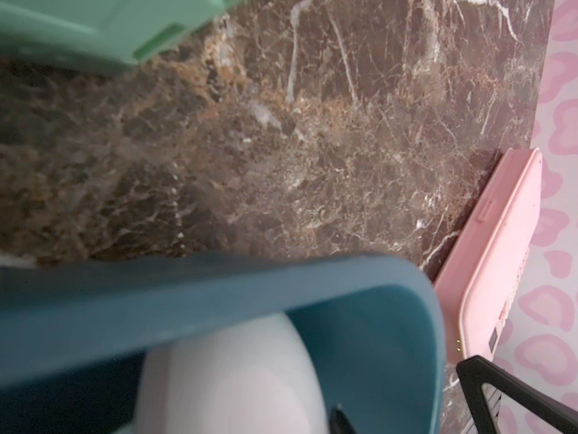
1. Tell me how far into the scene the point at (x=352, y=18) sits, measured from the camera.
15.0 centimeters
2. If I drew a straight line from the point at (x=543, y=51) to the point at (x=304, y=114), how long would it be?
41.3 centimeters
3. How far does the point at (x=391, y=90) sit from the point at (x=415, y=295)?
13.2 centimeters
